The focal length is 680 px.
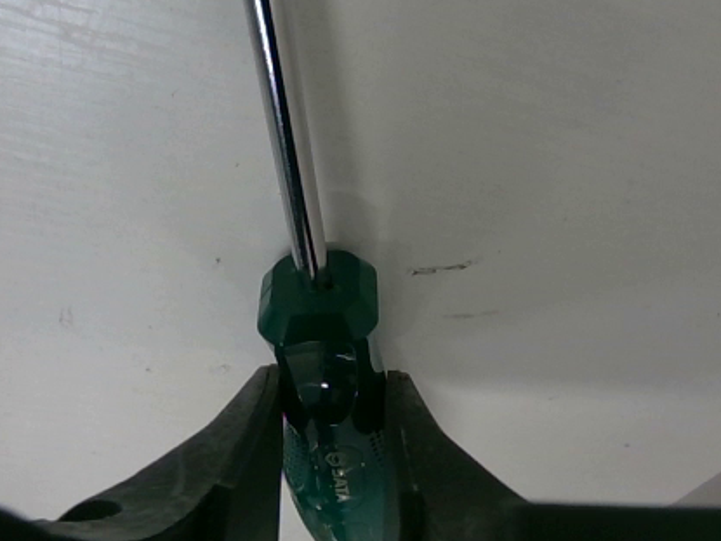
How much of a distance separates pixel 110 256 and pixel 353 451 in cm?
6.2

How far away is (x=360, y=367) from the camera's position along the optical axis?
0.128 metres

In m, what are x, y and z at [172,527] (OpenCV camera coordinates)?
(-0.018, 0.024, 0.063)

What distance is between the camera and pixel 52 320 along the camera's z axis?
146 millimetres

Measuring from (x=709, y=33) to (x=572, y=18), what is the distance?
2.1 centimetres

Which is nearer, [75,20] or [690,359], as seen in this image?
[75,20]

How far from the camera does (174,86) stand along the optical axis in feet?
0.344

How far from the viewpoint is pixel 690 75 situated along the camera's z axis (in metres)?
0.106

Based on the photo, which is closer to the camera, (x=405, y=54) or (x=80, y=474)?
(x=405, y=54)

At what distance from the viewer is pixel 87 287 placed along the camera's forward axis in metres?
0.139

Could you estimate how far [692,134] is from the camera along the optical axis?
115 millimetres

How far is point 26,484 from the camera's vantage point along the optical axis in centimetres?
20.4

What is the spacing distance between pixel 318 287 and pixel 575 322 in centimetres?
6.2

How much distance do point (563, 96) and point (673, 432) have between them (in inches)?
4.94

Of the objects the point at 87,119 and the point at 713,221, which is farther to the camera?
the point at 713,221

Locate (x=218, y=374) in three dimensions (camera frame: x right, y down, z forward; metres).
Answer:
(-0.034, 0.025, 0.164)

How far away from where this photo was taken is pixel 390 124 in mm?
111

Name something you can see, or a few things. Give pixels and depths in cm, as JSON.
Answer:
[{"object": "green-handled screwdriver", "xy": [320, 301], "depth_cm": 12.4}]
